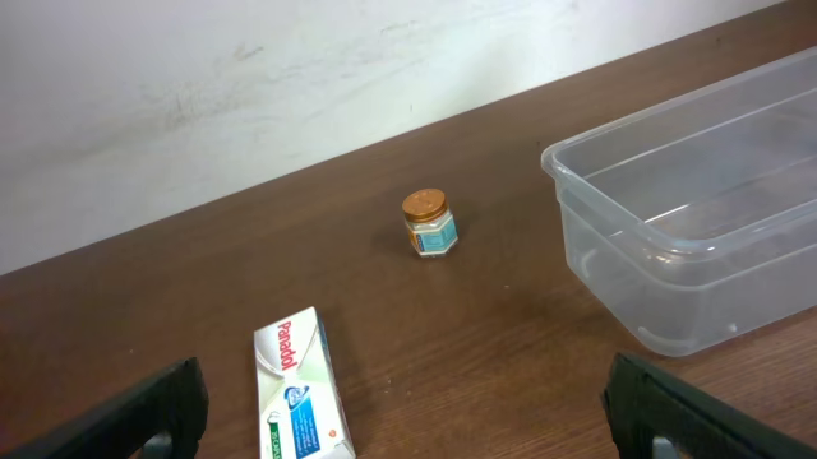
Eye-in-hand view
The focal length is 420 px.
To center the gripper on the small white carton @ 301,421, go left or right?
Left.
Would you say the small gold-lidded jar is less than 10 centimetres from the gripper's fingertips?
No.
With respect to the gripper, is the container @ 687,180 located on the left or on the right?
Right.
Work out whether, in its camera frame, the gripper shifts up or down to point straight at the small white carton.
Down.
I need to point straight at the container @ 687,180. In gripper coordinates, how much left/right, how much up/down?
22.2 centimetres to the right, 3.6 centimetres down.
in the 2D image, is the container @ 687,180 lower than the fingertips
No.
